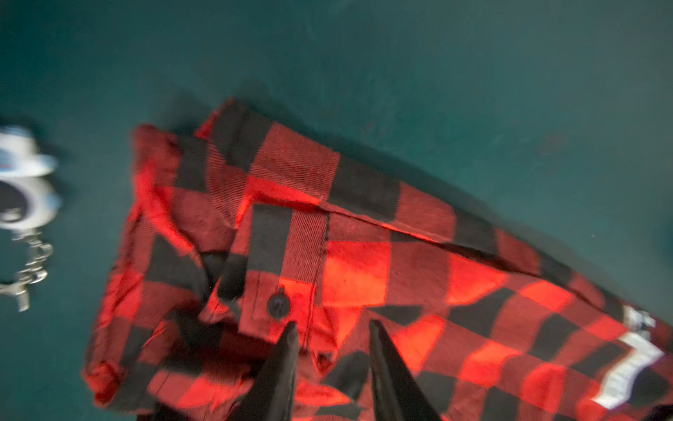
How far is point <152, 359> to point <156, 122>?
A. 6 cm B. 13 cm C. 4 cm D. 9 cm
B. 13 cm
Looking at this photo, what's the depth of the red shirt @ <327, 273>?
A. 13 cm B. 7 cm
A. 13 cm
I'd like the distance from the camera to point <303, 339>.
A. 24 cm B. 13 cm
B. 13 cm
